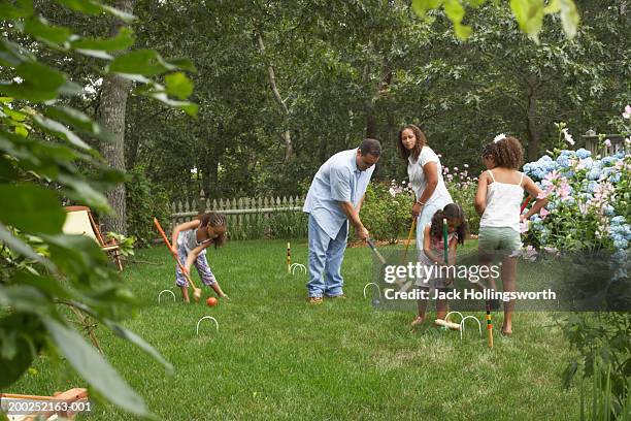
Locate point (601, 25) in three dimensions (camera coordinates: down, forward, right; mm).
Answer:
(-4464, 15719, 6901)

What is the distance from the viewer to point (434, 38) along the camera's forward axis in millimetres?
16203

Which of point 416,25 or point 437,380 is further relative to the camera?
point 416,25

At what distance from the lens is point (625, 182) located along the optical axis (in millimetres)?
3324

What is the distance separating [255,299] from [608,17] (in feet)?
42.3

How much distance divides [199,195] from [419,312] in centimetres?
1592

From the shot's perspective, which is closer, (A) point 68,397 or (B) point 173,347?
(A) point 68,397

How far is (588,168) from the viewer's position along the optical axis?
3.76m

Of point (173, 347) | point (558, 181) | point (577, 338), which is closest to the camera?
point (577, 338)

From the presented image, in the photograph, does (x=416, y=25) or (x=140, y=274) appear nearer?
(x=140, y=274)

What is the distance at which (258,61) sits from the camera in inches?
677

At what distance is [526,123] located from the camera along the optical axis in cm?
1727

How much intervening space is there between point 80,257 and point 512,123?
18.4 metres

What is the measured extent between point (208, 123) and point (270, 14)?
25.6 feet

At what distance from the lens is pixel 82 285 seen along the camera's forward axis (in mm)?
504

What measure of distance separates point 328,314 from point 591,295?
332cm

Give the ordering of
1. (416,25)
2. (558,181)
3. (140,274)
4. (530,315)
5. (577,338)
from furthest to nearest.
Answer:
(416,25) > (140,274) > (530,315) > (558,181) > (577,338)

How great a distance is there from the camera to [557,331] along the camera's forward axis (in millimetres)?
5656

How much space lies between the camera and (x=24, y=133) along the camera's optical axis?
1.66m

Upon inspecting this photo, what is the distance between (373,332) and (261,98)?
15.3 metres

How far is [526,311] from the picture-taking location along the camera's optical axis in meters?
6.54

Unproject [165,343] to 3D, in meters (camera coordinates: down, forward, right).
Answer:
(1.09, 5.35, -1.23)

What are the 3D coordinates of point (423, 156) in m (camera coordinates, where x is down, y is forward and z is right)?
(-0.50, 6.05, 1.00)
